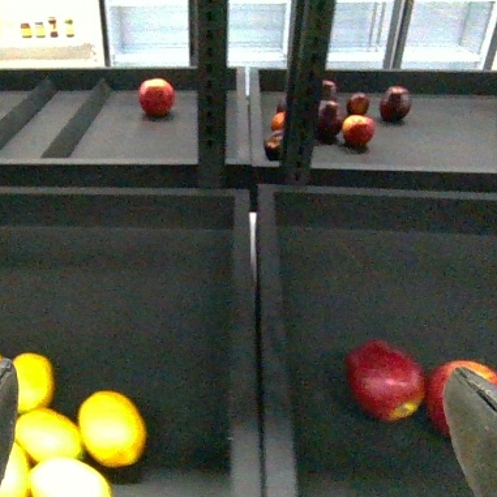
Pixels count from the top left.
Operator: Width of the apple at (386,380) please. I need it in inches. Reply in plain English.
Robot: Best guess: 3.0 inches.
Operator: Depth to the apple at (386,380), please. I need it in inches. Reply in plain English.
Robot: The camera is 21.4 inches from the apple at (386,380).
